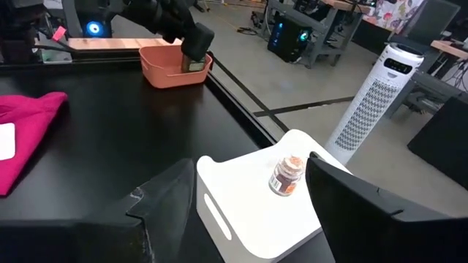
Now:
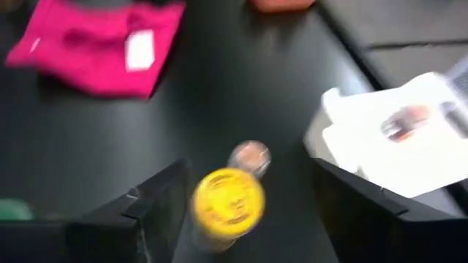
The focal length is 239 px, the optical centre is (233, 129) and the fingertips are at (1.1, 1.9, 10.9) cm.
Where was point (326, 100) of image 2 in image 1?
[199, 168]
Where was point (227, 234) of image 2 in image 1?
out of view
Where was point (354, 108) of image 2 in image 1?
[232, 171]
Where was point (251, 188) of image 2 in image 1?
out of view
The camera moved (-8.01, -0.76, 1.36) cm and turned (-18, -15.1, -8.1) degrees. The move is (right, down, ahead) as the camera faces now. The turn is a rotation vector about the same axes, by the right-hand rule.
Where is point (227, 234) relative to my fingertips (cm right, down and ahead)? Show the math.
Match in image 1: out of view, so can't triangulate
Depth ~ 16.0 cm
Right of the camera = (x - centre x) * depth / focal length = (227 - 233) * 16.0 / 239 = -0.4 cm
Down from the camera = (y - centre y) * depth / focal length = (234 - 129) * 16.0 / 239 = 7.0 cm
Offset = (right, down, depth) - fingertips = (-0.4, 7.0, 16.0) - (1.1, 1.9, 10.9) = (-1.5, 5.1, 5.1) cm
If I closed now, would that point be between the fingertips? no
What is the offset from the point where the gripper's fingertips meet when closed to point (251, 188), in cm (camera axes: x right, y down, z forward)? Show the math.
Match in image 1: out of view, so can't triangulate
Depth ~ 17.8 cm
Right of the camera = (x - centre x) * depth / focal length = (251 - 233) * 17.8 / 239 = 1.3 cm
Down from the camera = (y - centre y) * depth / focal length = (188 - 129) * 17.8 / 239 = 4.4 cm
Offset = (right, down, depth) - fingertips = (1.3, 4.4, 17.8) - (1.1, 1.9, 10.9) = (0.2, 2.5, 6.9) cm
If I closed now, would that point be between the fingertips? no
